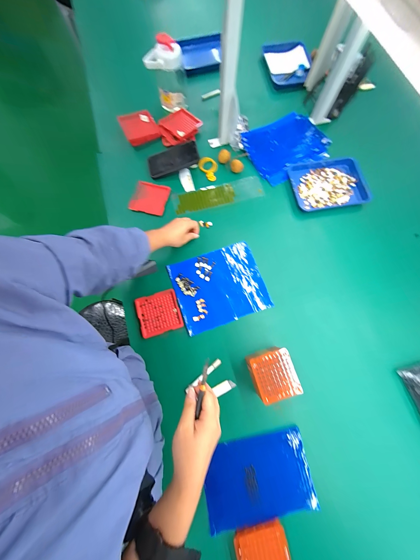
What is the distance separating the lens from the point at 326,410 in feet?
1.720

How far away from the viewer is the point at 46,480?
0.161 metres

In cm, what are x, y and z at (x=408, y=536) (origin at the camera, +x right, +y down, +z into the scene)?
(37.5, 48.5, 38.1)

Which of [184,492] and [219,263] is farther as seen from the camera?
[219,263]

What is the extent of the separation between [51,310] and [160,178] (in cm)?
51.1

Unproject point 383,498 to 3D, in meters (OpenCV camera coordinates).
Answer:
(0.364, 0.459, 0.423)

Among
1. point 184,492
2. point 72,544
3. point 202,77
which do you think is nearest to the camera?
point 72,544

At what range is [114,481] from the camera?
19.7 cm

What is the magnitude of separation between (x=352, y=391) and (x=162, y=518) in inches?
20.13

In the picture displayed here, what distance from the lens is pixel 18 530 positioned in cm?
13.4

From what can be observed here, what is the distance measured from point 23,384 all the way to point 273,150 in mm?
779

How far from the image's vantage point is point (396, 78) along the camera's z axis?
2.225 ft

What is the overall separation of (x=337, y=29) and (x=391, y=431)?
1.026 metres

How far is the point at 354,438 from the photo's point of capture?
1.594 ft

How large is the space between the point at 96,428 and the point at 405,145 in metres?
1.208

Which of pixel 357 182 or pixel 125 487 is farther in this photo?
pixel 357 182

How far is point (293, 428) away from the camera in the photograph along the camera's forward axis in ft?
1.466

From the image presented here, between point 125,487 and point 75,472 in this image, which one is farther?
point 125,487

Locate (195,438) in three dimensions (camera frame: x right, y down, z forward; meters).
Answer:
(-0.019, 0.216, 0.275)

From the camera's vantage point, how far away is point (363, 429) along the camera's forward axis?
48.5 centimetres

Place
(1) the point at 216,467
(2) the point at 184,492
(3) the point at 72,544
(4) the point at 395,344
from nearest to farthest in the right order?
(3) the point at 72,544 → (2) the point at 184,492 → (1) the point at 216,467 → (4) the point at 395,344

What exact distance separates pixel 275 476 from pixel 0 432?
1.644 feet

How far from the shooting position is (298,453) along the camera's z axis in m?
0.438
